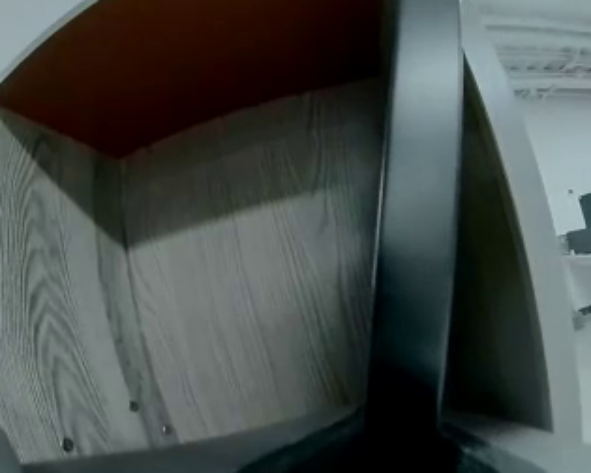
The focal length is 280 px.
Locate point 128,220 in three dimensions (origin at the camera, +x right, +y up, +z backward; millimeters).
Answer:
(-148, 15, -250)

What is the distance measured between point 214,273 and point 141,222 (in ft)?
0.28

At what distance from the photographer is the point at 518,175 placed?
0.06 meters

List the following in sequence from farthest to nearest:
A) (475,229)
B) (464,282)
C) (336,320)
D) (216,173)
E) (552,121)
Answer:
(552,121) → (216,173) → (336,320) → (464,282) → (475,229)

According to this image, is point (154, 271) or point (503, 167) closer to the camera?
point (503, 167)

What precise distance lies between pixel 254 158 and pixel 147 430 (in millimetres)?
230

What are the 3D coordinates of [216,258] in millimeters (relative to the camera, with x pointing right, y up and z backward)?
(-61, -16, -224)

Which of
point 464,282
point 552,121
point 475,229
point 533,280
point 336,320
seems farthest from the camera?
point 552,121

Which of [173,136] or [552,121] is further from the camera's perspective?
[552,121]

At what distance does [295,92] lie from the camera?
218 millimetres

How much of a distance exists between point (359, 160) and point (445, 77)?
0.412 feet

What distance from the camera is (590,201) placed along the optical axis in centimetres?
166.8

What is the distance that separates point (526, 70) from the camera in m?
2.14

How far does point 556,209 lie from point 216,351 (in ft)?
11.08

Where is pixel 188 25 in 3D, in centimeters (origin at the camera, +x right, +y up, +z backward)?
(-6.5, 11.4, -14.2)

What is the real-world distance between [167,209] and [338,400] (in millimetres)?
202

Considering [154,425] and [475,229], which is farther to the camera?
[154,425]

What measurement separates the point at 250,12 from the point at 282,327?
0.20 m

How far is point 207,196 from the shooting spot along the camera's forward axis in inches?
9.14

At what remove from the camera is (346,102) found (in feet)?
0.69

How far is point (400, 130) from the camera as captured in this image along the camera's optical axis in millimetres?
78

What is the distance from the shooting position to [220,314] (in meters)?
0.22

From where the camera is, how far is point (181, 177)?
24.1 centimetres
